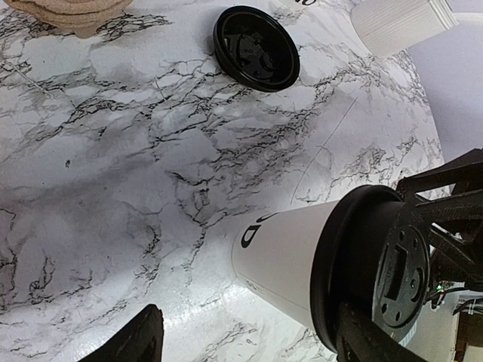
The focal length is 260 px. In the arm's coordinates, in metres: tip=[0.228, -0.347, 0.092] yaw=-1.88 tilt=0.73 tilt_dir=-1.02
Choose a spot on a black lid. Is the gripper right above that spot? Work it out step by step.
Black lid: at (255, 50)
Going straight down, the gripper lands at: (185, 273)
Gap right in the picture ~ 0.062 m
Gap up in the picture ~ 0.193 m
Picture right, in the arm's axes = (cos(yaw), sin(yaw)) = (cos(-1.88), sin(-1.88)) = (-0.304, -0.953)
Picture up, in the arm's axes = (-sin(yaw), cos(yaw)) = (0.953, -0.304)
Move = gap right * picture right + gap up * picture up = 0.062 * (-0.304, -0.953) + 0.193 * (0.953, -0.304) = (0.165, -0.118) m
New position = tip + move = (0.228, -0.347) + (0.165, -0.118) = (0.393, -0.465) m
Length of the move = sqrt(0.165**2 + (-0.118)**2) = 0.203 m
Lined up (within 0.02 m)? 0.203 >= 0.02, so no
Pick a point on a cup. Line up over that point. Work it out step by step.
Cup: at (388, 26)
Going straight down, the gripper lands at: (185, 273)
Gap right in the picture ~ 0.272 m
Gap up in the picture ~ 0.307 m
Picture right, in the arm's axes = (cos(yaw), sin(yaw)) = (cos(-1.88), sin(-1.88)) = (-0.304, -0.953)
Picture up, in the arm's axes = (-sin(yaw), cos(yaw)) = (0.953, -0.304)
Move = gap right * picture right + gap up * picture up = 0.272 * (-0.304, -0.953) + 0.307 * (0.953, -0.304) = (0.210, -0.353) m
New position = tip + move = (0.228, -0.347) + (0.210, -0.353) = (0.438, -0.700) m
Length of the move = sqrt(0.210**2 + (-0.353)**2) = 0.411 m
Lined up already (within 0.02 m)? 0.411 >= 0.02, so no
